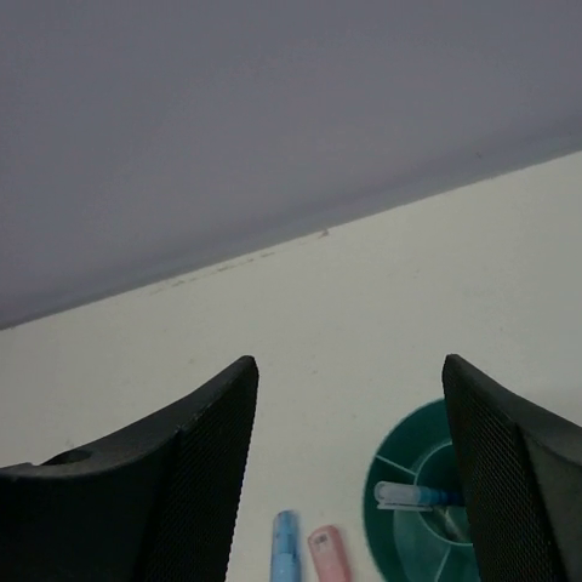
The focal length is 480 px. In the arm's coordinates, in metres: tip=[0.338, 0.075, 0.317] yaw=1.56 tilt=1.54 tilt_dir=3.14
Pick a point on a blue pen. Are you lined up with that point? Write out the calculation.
Blue pen: at (285, 560)
Where the gripper would land, going straight down: (493, 543)
Gap right in the picture ≈ -0.174 m
Gap up in the picture ≈ -0.004 m
Picture right, in the arm's axes = (cos(yaw), sin(yaw)) = (cos(1.56), sin(1.56)) = (0.011, 1.000)
Picture up, in the arm's axes = (-sin(yaw), cos(yaw)) = (-1.000, 0.011)
Move = gap right × picture right + gap up × picture up = -0.174 × (0.011, 1.000) + (-0.004) × (-1.000, 0.011) = (0.002, -0.174) m
Target = tip + move = (0.338, 0.075) + (0.002, -0.174) = (0.340, -0.099) m
Distance to move = √(0.002² + (-0.174)²) = 0.174 m
Lined up (within 0.02 m)? 0.174 ≥ 0.02, so no
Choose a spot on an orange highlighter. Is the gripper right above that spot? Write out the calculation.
Orange highlighter: at (325, 542)
Where the gripper would land, going straight down: (493, 543)
Gap right in the picture ≈ -0.138 m
Gap up in the picture ≈ 0.008 m
Picture right, in the arm's axes = (cos(yaw), sin(yaw)) = (cos(1.56), sin(1.56)) = (0.011, 1.000)
Picture up, in the arm's axes = (-sin(yaw), cos(yaw)) = (-1.000, 0.011)
Move = gap right × picture right + gap up × picture up = -0.138 × (0.011, 1.000) + 0.008 × (-1.000, 0.011) = (-0.010, -0.138) m
Target = tip + move = (0.338, 0.075) + (-0.010, -0.138) = (0.328, -0.063) m
Distance to move = √((-0.010)² + (-0.138)²) = 0.138 m
Lined up (within 0.02 m)? 0.138 ≥ 0.02, so no
